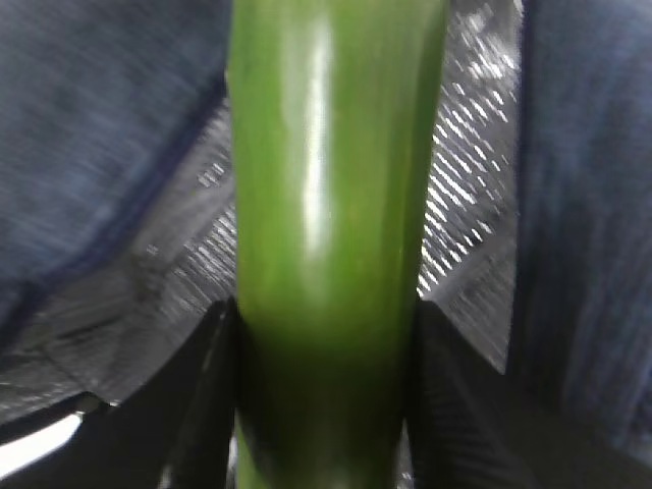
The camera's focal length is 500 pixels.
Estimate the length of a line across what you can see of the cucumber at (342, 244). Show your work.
Real size ≈ 3.4 cm
Endpoints: (238, 244), (421, 244)
Apparent size = 421 − 238 = 183 px
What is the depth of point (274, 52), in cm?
7.9
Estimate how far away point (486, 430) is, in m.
0.068
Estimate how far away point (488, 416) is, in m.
0.072
